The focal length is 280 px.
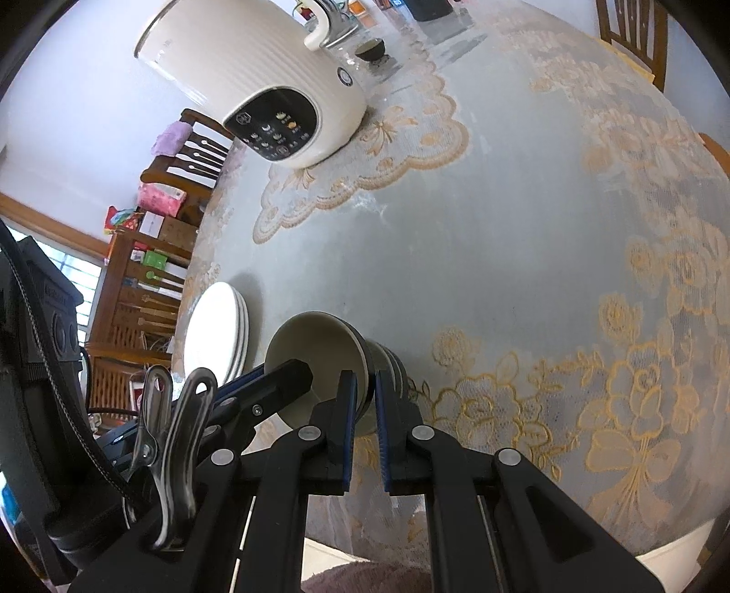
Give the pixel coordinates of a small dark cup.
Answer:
(370,47)

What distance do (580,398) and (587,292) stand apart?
6.5cm

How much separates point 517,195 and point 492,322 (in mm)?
98

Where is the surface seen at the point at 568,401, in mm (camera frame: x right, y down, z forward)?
(117, 55, 125)

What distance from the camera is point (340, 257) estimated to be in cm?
25.3

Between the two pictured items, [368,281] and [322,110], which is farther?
[322,110]

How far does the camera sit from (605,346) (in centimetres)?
11.9

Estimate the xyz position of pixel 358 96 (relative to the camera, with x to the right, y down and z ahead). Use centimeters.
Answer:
(-1.0, -25.4, 26.9)

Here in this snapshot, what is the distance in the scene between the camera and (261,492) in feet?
0.17

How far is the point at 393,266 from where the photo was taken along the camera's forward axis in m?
0.22

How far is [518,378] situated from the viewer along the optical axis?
0.15m

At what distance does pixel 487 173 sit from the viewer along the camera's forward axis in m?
0.19

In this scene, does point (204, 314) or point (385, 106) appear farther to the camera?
point (204, 314)

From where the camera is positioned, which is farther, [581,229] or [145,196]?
[145,196]

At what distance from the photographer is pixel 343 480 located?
0.07 meters

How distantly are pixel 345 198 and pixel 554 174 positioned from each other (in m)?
0.20

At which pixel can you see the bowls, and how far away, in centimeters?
(314,351), 14.2 centimeters

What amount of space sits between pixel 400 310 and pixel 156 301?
82.5cm

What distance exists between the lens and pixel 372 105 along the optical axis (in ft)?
1.01
